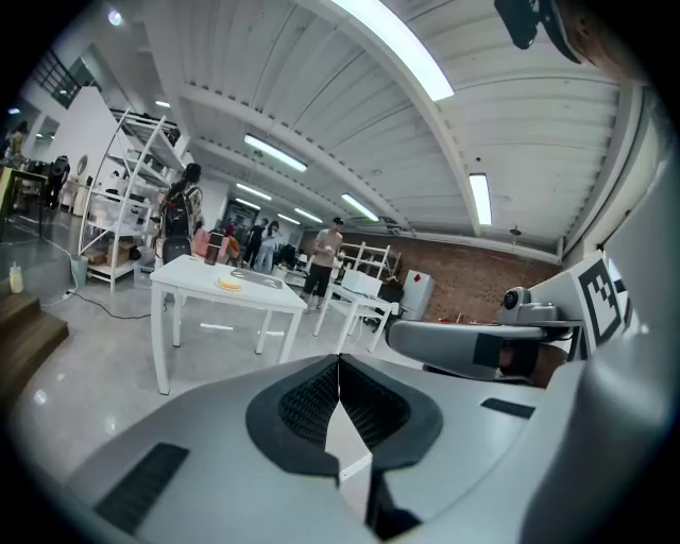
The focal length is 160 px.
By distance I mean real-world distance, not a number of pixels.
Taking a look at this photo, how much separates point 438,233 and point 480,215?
1702 mm

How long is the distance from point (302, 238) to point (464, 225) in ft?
19.19

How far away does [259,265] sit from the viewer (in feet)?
13.25

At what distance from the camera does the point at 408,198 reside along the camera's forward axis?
3.14 metres

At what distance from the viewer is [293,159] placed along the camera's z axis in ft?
7.98

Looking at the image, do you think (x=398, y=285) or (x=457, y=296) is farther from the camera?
(x=398, y=285)

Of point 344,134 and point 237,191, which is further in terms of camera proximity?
point 237,191

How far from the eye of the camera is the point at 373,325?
11.354 ft

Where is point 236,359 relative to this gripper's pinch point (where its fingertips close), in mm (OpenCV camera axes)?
(-906, 709, 1054)

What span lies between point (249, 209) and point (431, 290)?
6727 mm

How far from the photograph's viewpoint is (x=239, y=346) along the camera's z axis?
4.393ft

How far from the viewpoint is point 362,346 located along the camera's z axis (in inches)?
89.57

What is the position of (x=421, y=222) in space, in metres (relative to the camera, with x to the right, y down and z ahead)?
(2.224, -1.362, 3.970)

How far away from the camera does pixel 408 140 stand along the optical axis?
1749mm

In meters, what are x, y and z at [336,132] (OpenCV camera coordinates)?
(-0.043, -2.167, 2.005)

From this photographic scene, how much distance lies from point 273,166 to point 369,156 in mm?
2650

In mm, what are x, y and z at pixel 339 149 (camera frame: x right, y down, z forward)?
(6, -2142, 2378)

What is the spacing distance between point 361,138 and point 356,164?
2.149 feet

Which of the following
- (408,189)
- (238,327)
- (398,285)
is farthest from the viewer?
(398,285)

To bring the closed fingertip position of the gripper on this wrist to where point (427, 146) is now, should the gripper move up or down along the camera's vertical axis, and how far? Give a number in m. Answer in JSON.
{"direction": "up", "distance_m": 1.796}

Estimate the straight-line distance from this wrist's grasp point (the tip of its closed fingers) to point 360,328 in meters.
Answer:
3.00

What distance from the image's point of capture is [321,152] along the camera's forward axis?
245.6 centimetres

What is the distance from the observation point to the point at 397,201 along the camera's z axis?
3447 millimetres

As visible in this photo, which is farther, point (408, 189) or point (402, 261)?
point (402, 261)

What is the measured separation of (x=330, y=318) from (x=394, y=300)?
1.49 meters

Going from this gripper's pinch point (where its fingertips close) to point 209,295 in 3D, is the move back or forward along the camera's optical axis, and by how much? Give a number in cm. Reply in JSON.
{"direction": "forward", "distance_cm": 51.6}

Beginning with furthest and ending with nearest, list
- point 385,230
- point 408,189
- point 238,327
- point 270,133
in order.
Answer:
point 385,230 > point 408,189 > point 270,133 > point 238,327
